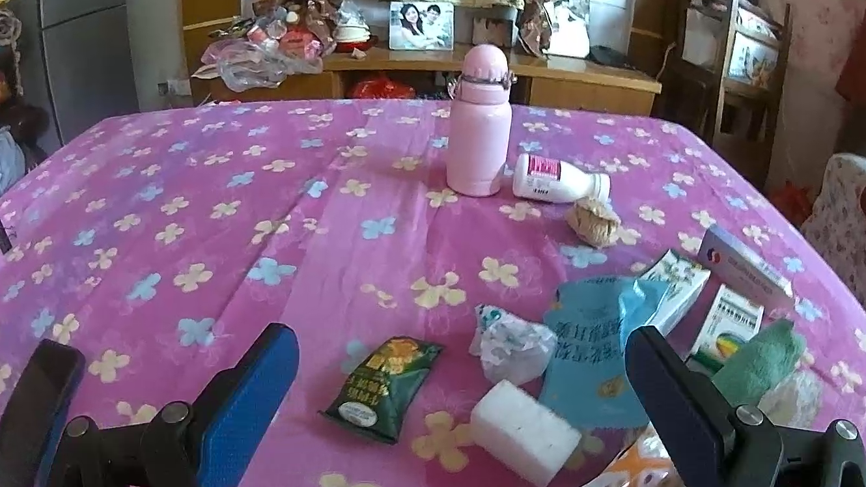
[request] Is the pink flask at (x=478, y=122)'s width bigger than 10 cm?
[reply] No
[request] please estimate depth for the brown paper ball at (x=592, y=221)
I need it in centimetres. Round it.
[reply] About 38 cm
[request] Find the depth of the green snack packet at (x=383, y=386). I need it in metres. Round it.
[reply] About 0.23 m
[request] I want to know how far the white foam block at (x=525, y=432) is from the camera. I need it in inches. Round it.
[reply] About 7 in
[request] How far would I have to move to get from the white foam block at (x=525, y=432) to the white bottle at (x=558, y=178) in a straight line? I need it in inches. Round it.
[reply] About 12 in
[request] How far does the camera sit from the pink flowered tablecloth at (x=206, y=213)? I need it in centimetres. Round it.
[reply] About 40 cm
